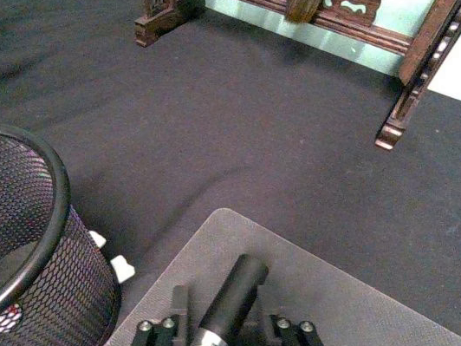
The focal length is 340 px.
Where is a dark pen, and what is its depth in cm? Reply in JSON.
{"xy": [231, 303], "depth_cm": 17.3}
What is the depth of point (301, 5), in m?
0.251
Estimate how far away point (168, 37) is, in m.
0.360
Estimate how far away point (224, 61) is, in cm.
33.3
